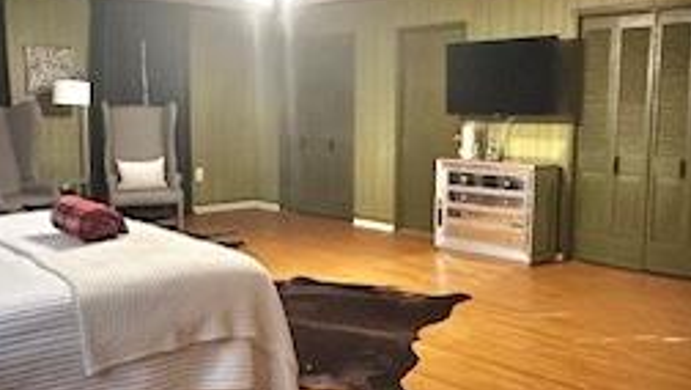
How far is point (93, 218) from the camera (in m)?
3.086
